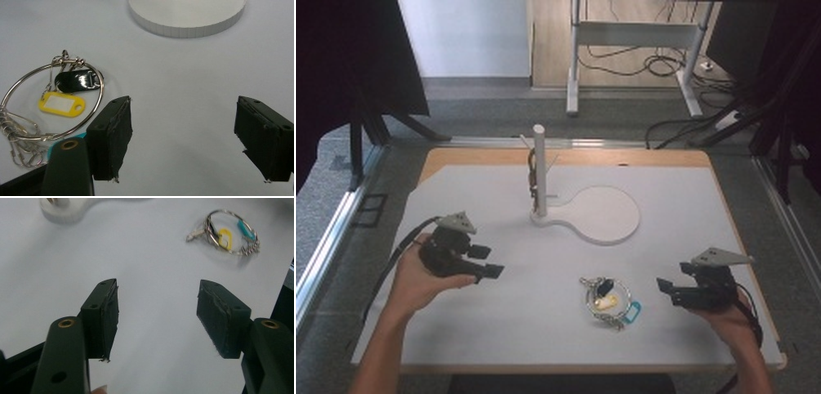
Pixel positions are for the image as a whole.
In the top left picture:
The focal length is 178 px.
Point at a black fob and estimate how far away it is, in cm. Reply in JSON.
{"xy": [73, 80], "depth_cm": 18.3}
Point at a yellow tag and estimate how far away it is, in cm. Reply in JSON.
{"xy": [63, 103], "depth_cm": 17.8}
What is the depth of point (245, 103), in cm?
9.3
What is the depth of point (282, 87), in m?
0.181
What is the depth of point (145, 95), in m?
0.182
